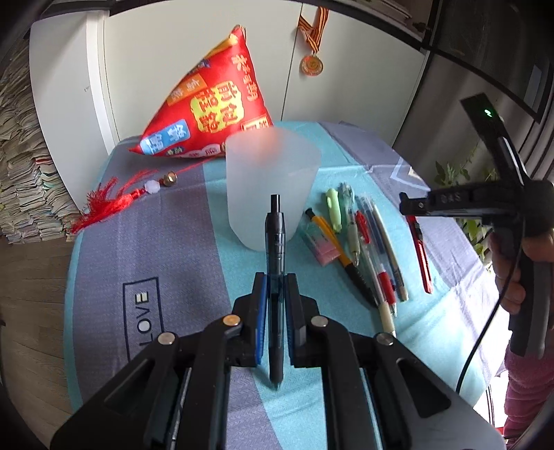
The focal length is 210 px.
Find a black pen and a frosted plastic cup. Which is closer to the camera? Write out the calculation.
Black pen: at (277, 272), depth ≈ 11.4 cm
Frosted plastic cup: at (272, 160), depth ≈ 15.2 cm
Depths: 11.4 < 15.2
Closer to the camera: black pen
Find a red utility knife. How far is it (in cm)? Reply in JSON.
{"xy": [414, 227], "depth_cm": 19.9}
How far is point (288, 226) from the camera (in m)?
0.192
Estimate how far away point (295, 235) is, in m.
0.225
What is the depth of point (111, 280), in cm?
15.4
